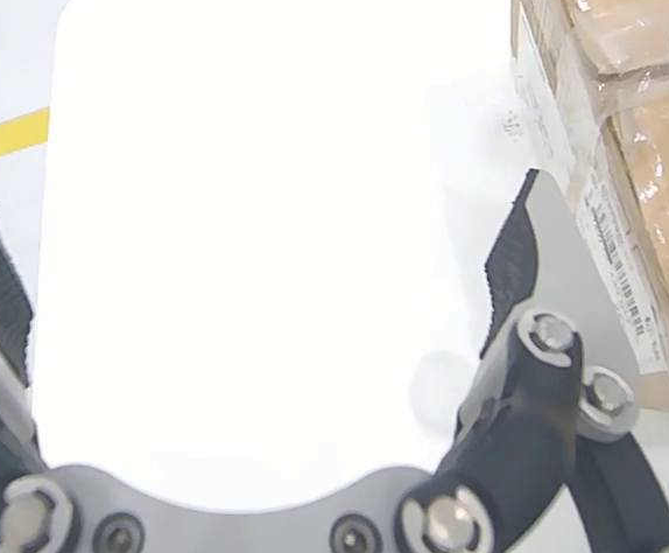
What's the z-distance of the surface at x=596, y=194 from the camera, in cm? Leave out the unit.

23.8

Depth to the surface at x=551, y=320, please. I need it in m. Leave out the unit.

0.097

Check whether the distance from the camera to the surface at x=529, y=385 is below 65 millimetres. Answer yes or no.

No.

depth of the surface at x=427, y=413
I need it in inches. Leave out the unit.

15.0

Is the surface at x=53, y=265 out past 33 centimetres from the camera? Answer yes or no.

Yes.

